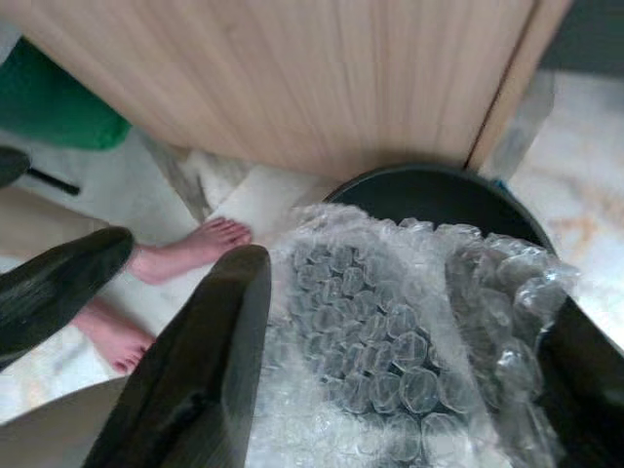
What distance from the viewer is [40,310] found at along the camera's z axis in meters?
0.128

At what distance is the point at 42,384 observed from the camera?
0.777 m

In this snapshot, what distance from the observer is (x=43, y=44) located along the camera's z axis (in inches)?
17.60

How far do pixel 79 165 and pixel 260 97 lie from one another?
2.066ft

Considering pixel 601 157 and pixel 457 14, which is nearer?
pixel 457 14

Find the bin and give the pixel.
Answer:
[445,194]

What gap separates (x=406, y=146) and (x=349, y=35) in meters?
0.204

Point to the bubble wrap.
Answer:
(391, 331)

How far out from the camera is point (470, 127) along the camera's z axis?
383 millimetres

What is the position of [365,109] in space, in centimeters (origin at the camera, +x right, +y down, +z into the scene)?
(5.5, -12.2, 40.5)

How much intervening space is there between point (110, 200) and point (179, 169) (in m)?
0.172

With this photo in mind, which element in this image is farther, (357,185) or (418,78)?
(357,185)

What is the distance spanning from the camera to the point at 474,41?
26.2cm

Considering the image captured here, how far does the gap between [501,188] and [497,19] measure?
0.706ft

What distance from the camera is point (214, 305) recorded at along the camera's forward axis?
0.225ft

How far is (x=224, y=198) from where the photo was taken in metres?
0.771

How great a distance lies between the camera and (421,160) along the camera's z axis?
1.611 feet

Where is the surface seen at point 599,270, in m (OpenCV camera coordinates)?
(0.457, 0.067, 0.623)

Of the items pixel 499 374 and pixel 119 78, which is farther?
pixel 119 78
